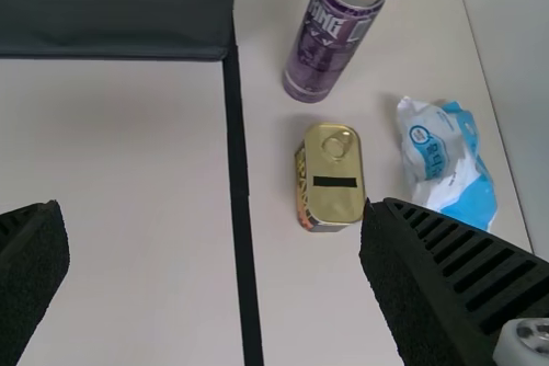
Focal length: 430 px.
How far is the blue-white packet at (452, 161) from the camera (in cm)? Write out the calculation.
Real size: about 7.6 cm
Edge pixels: (405, 172), (479, 156)
Apparent size = sqrt((479 - 405)^2 + (172 - 156)^2) = 76 px
Distance from the camera = focal length * real size / apparent size = 430 * 7.6 / 76 = 43.0 cm
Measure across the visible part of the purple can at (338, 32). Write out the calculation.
Real size: about 5.5 cm
Edge pixels: (303, 17), (361, 42)
Apparent size = sqrt((361 - 303)^2 + (42 - 17)^2) = 63 px
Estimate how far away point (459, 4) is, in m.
0.56
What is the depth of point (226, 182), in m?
0.43
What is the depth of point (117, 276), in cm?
39.2
